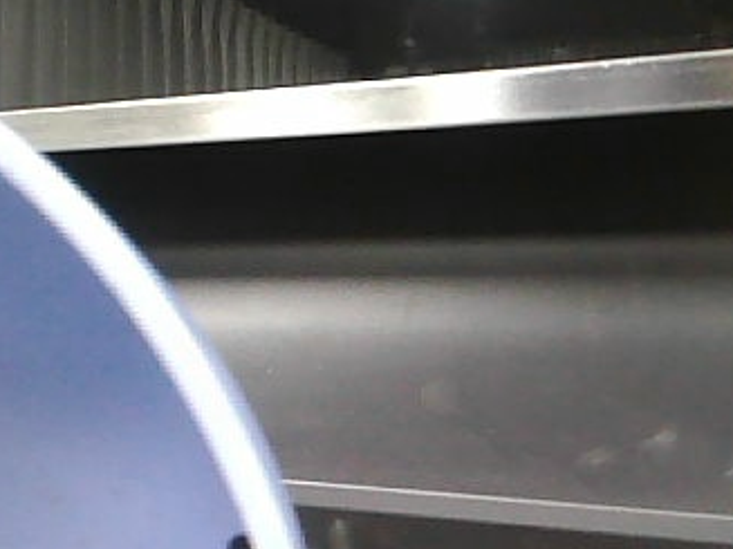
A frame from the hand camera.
Which sits in front relative to the camera, the spot at pixel <382, 431> or the spot at pixel <36, 406>?
=> spot at pixel <36, 406>
Length of the straight line joining the spot at pixel <722, 254> and the spot at pixel <568, 222>? In centimetres, please. Number only.
=> 4.6
Which is further into the scene, the spot at pixel <722, 254> or the spot at pixel <662, 529>?
=> spot at pixel <722, 254>
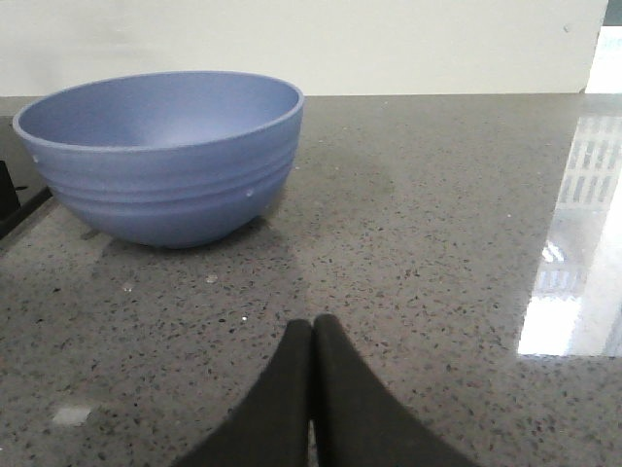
Which sits in front relative to the camera, the bowl at <160, 157> or the spot at pixel <78, 53>?
=> bowl at <160, 157>
Length of the straight line joining the bowl at <160, 157> and the spot at pixel <310, 306>? In centimetres, please. Number only.
=> 9.4
Which is further into the scene, the spot at pixel <455, 79> or the spot at pixel <530, 418>?
=> spot at pixel <455, 79>
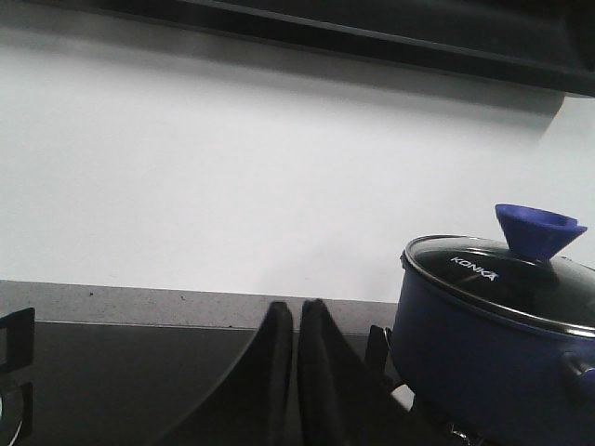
Which sits in front relative to the camera, the pot at <483, 363> or the spot at pixel <217, 176>?
=> pot at <483, 363>
Length of the straight line joining the pot at <483, 363> and the blue knob at <536, 230>? In centimetres, please. Number only.
=> 9.4
Which is further into the scene, the blue knob at <536, 230> or the spot at pixel <486, 126>?
=> spot at pixel <486, 126>
